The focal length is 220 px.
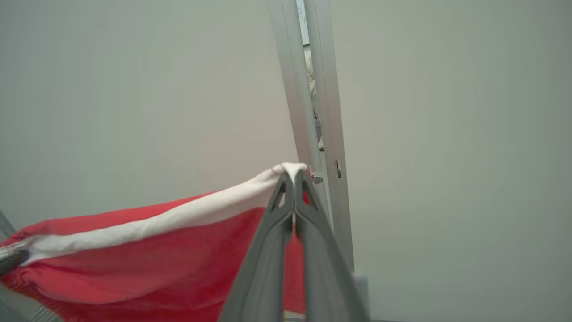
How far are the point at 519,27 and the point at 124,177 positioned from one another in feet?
2.286

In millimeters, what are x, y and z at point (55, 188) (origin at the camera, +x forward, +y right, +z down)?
(515, -562, 70)

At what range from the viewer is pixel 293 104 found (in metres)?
0.342

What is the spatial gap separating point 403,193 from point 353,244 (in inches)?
5.61

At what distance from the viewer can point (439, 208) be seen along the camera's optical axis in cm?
36.5

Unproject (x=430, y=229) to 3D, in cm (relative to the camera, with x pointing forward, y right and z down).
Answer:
(38.4, 25.7, 12.4)

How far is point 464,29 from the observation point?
269 mm

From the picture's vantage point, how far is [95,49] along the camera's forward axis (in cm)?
36.9

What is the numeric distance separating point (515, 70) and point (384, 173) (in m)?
0.216

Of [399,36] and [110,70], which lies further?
[110,70]

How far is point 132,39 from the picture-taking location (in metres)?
0.351

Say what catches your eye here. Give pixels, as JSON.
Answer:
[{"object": "garment", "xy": [147, 255]}]

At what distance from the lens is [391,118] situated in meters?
0.328

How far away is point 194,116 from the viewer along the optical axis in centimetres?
37.9

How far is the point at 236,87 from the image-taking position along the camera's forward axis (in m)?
0.347

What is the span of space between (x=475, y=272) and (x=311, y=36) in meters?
0.507

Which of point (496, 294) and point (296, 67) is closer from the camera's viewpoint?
point (296, 67)
